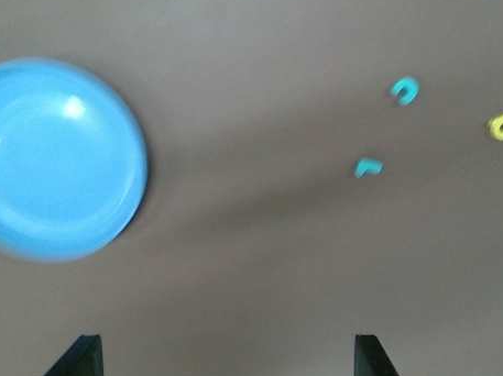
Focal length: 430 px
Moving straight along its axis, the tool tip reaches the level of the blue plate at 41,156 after 27.4 centimeters.
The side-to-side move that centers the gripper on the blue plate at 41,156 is 20.9 centimeters to the left.
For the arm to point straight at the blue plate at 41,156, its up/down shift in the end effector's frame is 6.5 centimeters up.
